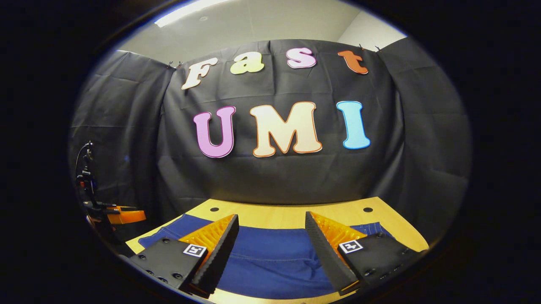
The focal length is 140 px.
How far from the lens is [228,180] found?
781 millimetres

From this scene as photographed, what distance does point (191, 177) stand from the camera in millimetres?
813

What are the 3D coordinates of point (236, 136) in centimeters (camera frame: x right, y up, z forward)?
(-18.9, 12.5, 75.8)

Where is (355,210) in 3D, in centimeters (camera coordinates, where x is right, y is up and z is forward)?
(44.5, -32.4, 56.0)

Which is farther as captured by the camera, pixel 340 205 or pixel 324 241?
pixel 340 205

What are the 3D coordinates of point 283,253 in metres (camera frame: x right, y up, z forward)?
(0.044, -0.349, 0.325)

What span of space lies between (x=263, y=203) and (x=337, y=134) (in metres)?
0.614

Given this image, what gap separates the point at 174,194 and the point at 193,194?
0.727 ft

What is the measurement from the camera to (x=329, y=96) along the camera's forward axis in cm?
67.8

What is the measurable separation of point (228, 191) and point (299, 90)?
809 millimetres

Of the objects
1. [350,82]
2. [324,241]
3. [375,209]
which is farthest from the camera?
[350,82]

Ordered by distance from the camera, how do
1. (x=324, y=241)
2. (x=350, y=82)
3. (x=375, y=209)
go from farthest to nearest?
(x=350, y=82) > (x=375, y=209) > (x=324, y=241)

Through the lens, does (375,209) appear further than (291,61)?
No

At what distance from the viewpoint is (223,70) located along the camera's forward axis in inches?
29.30

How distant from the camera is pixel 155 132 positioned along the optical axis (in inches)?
31.81

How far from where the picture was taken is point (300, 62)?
0.688 metres

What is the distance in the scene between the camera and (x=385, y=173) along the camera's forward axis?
2.142 feet

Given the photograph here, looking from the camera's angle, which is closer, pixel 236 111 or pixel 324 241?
pixel 324 241

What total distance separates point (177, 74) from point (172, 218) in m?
1.439

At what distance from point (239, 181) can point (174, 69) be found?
50.21 inches

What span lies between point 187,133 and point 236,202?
0.614 meters

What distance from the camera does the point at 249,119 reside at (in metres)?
0.745

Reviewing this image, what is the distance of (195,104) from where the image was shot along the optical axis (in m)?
0.770
